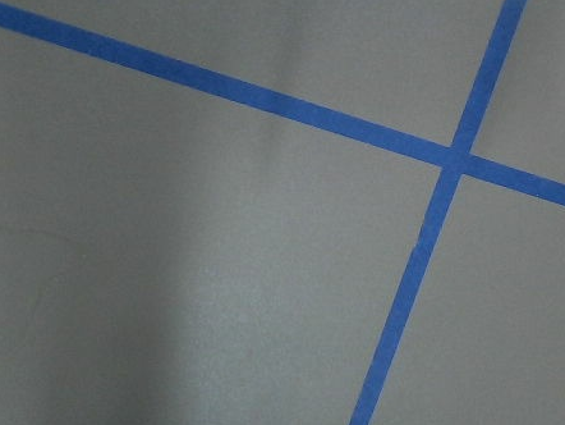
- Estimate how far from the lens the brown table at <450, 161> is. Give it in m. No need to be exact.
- Roughly 0.28 meters from the viewpoint.
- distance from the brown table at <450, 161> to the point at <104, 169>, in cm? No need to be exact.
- approx 16 centimeters
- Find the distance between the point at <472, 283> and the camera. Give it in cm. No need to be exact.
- The point at <472, 283> sits about 29 centimeters away.
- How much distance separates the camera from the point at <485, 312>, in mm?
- Its depth is about 297 millimeters.
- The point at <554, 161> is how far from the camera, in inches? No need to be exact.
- Roughly 11 inches.
